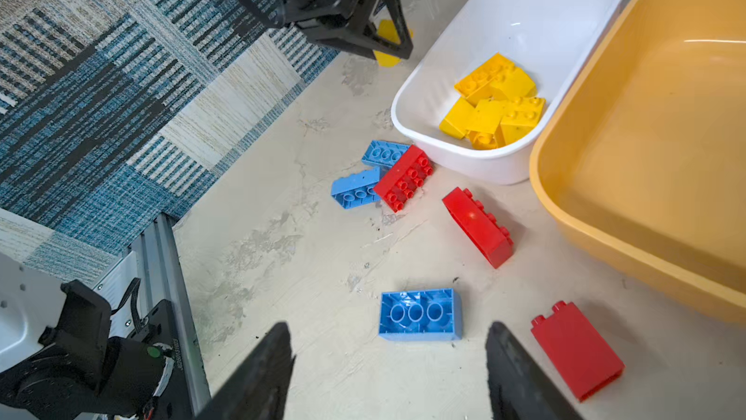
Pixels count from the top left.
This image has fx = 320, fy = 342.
* **delta to the red brick near (577, 353) (gripper frame):** right: 112 millimeters; down: 90 millimeters; forward: 60 millimeters
* **the blue brick near (418, 315) lateral side relative to the gripper:** right
* **the blue brick near (418, 315) z distance from camera:** 264 millimeters
